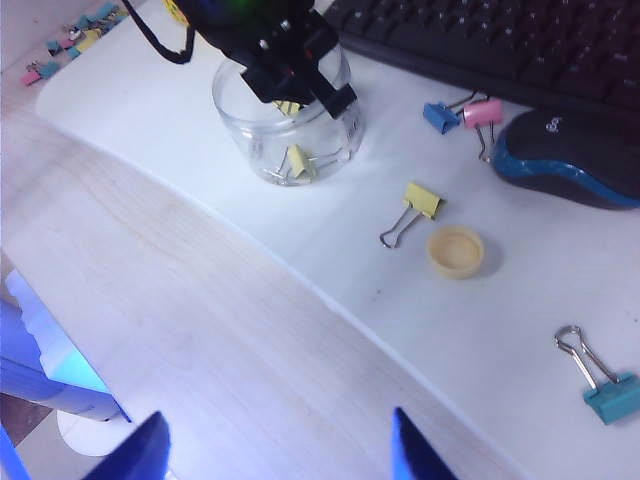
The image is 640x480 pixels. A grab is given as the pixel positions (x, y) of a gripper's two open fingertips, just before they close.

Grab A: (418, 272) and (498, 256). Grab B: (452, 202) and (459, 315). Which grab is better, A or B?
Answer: A

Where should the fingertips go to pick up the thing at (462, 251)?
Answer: [[410, 255], [501, 254]]

